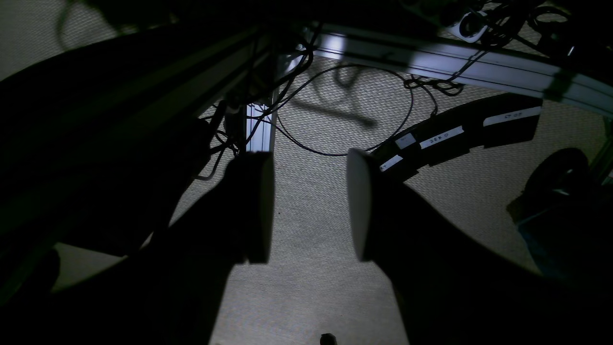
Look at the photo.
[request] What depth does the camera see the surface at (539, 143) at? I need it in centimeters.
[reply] The surface at (539, 143) lies at roughly 61.3 centimetres from the camera.
